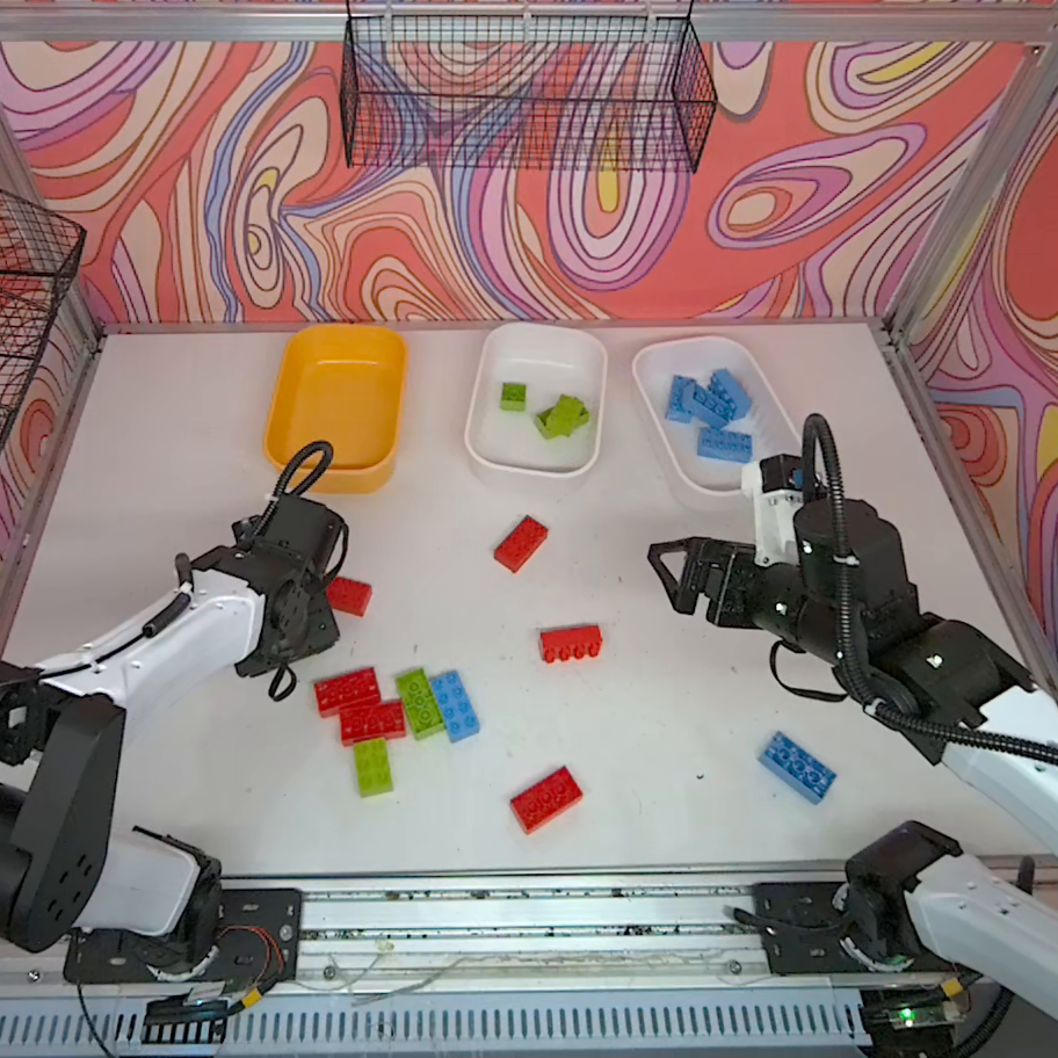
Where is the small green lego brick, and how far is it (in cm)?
(570, 414), 108.9 cm
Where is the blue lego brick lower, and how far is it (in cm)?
(718, 406), 111.6 cm
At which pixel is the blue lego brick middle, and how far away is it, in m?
(720, 446), 1.085 m
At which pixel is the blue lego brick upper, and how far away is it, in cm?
(686, 399), 111.4 cm
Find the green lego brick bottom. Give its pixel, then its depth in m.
(372, 759), 0.833 m
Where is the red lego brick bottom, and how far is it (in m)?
(552, 797), 0.811 m
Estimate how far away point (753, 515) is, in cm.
70.9
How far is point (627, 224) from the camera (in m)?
1.169
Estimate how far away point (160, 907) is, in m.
0.614
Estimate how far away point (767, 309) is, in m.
1.282
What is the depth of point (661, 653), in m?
0.919
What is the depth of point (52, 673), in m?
0.472
